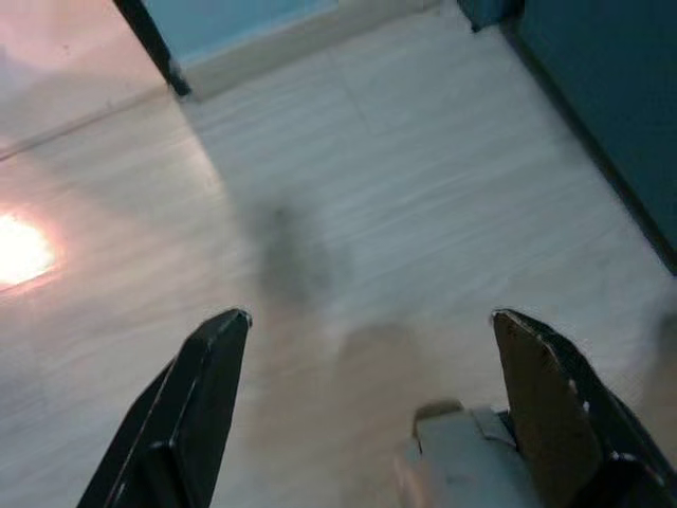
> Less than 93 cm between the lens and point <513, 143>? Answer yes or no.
Yes
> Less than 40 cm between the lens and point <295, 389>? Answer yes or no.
No
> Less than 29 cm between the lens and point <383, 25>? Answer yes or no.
No
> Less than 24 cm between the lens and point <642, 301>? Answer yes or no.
No
